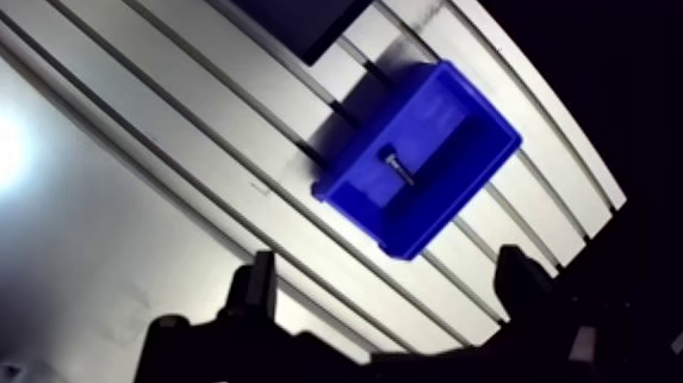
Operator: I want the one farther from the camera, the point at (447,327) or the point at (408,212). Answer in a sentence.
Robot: Between the point at (447,327) and the point at (408,212), the more distant from the lens is the point at (447,327).
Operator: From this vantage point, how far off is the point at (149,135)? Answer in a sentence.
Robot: Looking through the camera, the point at (149,135) is about 424 millimeters away.
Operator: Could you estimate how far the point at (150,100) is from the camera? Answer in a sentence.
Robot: The camera is separated from the point at (150,100) by 414 millimeters.
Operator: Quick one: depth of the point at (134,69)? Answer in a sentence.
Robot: Along the camera's viewing axis, the point at (134,69) is 407 millimeters out.
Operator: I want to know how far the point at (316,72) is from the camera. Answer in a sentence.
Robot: Relative to the camera, the point at (316,72) sits at a depth of 419 millimeters.
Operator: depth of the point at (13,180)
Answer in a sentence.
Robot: Seen from the camera, the point at (13,180) lies at a depth of 413 millimeters.
